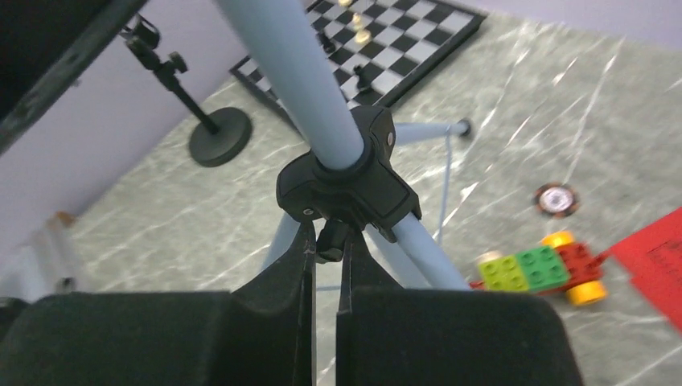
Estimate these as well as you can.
From the camera, how far is the black knob at pixel <332, 238>? In mm, please.
Roughly 136 mm
Looking at this photo, what's the depth of point <538, 45>? In mm, please.
Roughly 469 mm
Which one is farther, camera-wise: point <414, 356> or point <242, 239>?
Point <242, 239>
What is the depth value of point <254, 185>? In mm, please.
Roughly 504 mm
I need to know which of point <516, 167> and point <303, 288> is farther from the camera.
Point <516, 167>
the camera and point <388, 142> more than 200 mm apart?
No
How far apart are the black knob at pixel <332, 238> and point <516, 167> in real space, point to point? In mm, please.
Roughly 327 mm
